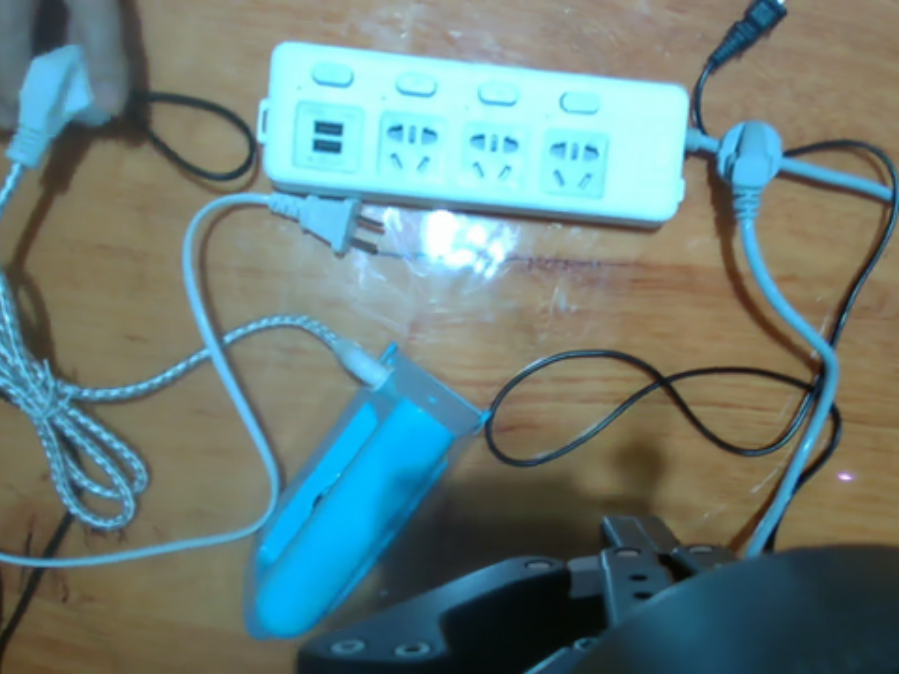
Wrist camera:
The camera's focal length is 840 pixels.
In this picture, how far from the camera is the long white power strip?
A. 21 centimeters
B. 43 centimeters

B

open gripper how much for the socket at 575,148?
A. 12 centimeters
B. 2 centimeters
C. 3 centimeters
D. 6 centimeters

C

